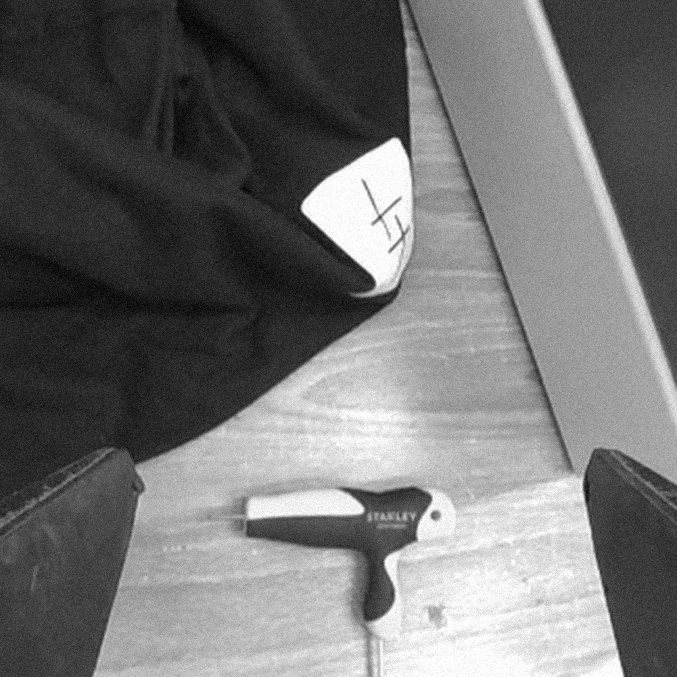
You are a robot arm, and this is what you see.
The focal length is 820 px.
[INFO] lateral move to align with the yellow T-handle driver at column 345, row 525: left 9 millimeters
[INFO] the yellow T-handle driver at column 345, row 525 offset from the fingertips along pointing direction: 63 millimeters
